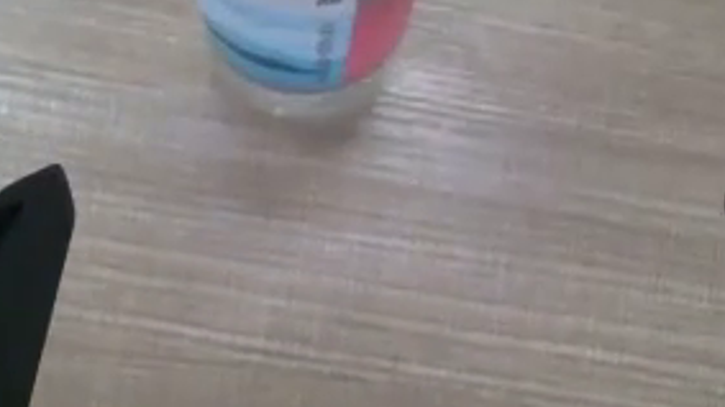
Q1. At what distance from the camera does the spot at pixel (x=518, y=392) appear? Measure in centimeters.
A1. 26.8

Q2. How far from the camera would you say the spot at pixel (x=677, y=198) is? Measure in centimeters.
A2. 28.0

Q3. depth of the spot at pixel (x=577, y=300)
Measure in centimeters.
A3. 27.4

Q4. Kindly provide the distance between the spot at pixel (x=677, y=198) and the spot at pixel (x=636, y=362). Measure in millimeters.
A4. 56

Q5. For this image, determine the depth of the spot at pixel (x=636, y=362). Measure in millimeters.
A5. 271

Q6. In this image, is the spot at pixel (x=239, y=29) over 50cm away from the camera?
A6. no

